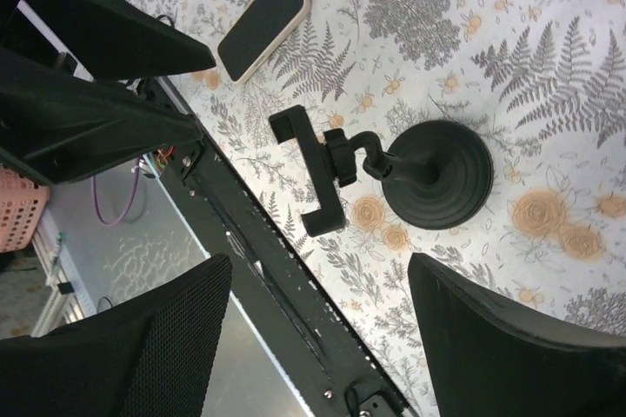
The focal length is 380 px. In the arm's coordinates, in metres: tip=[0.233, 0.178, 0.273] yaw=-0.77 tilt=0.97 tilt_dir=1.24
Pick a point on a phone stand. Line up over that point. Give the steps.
Phone stand: at (434, 171)
Where the gripper would land: (465, 223)
Offset right in the image: about -0.028 m
Offset up in the image: about 0.052 m
Image right, in the arm's axes = (cos(yaw), sin(yaw)) = (cos(-0.77), sin(-0.77)) = (0.718, -0.696)
Image up, in the arm's axes = (-sin(yaw), cos(yaw)) = (0.696, 0.718)
Move = offset right * image right + offset up * image up = -0.028 * (0.718, -0.696) + 0.052 * (0.696, 0.718) = (0.016, 0.057) m
Goal = tip + move = (0.233, 0.178) + (0.016, 0.057) = (0.249, 0.235) m
Distance to move = sqrt(0.016^2 + 0.057^2) = 0.059 m
Lined up already (within 0.02 m)? 0.059 >= 0.02, so no
